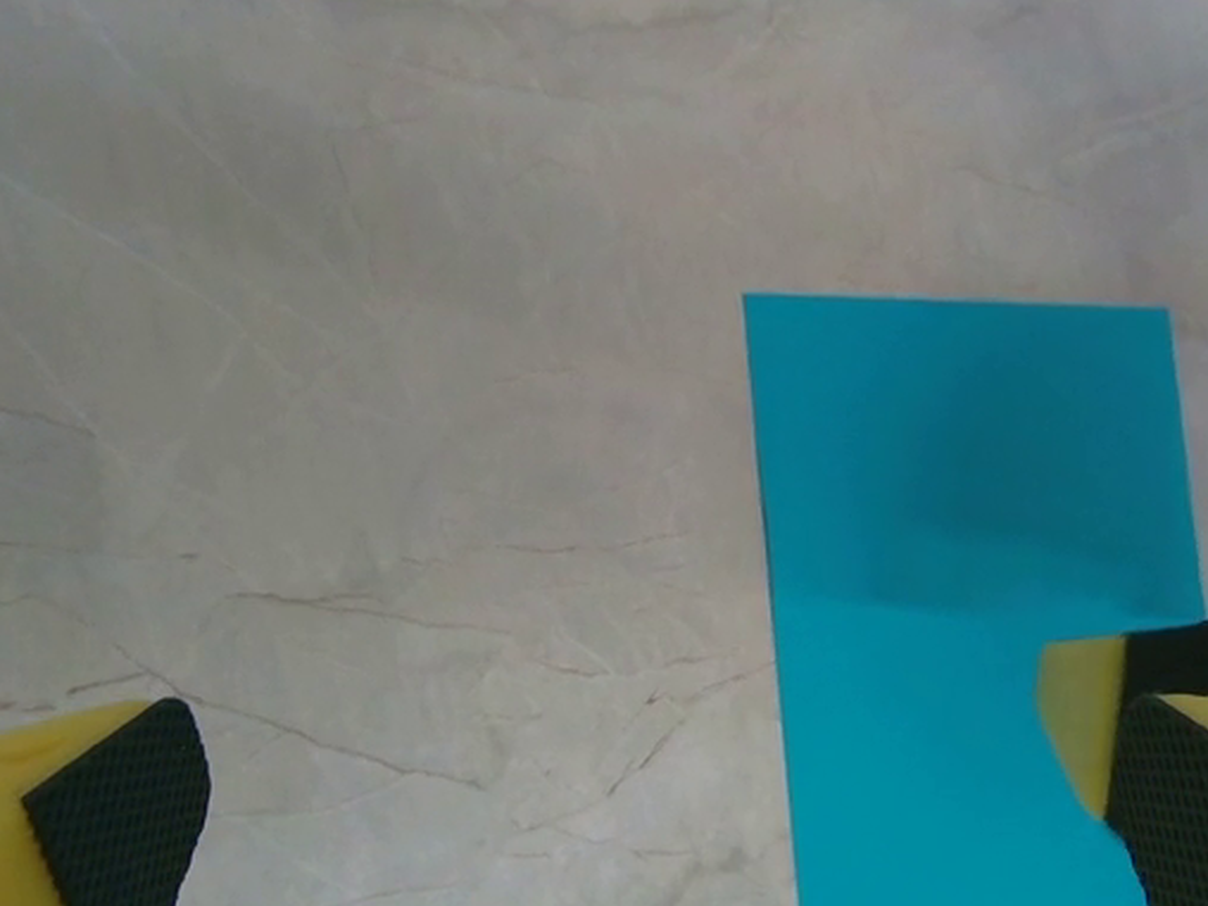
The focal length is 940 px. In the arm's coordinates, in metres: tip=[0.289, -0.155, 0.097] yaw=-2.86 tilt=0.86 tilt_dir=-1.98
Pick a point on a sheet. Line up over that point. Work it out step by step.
Sheet: at (947, 536)
Spot straight below the gripper: (367, 672)
Offset right in the picture ≈ 0.153 m
Offset up in the picture ≈ 0.024 m
Picture right, in the arm's axes = (cos(yaw), sin(yaw)) = (cos(-2.86), sin(-2.86)) = (-0.961, -0.278)
Picture up, in the arm's axes = (-sin(yaw), cos(yaw)) = (0.278, -0.961)
Move = offset right * picture right + offset up * picture up = 0.153 * (-0.961, -0.278) + 0.024 * (0.278, -0.961) = (-0.140, -0.066) m
New position = tip + move = (0.289, -0.155) + (-0.140, -0.066) = (0.149, -0.221) m
Distance to move = sqrt((-0.140)^2 + (-0.066)^2) = 0.155 m
Lined up before the move (within 0.02 m)? 0.155 >= 0.02, so no
